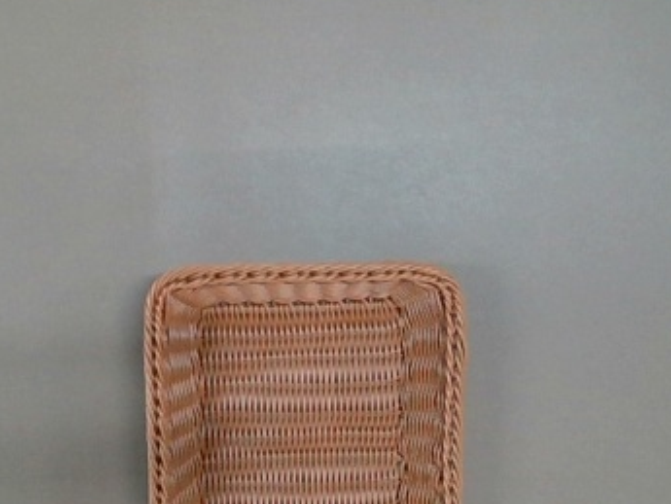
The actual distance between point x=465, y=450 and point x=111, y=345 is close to 0.312 m.
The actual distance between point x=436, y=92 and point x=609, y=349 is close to 0.261 m.
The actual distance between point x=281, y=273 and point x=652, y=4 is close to 0.376 m.
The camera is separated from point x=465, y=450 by 0.638 m.
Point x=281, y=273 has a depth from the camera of 0.577 m.
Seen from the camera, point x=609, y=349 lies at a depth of 0.647 m.
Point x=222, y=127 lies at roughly 0.614 m from the camera.
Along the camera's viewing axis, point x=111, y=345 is 0.609 m out.
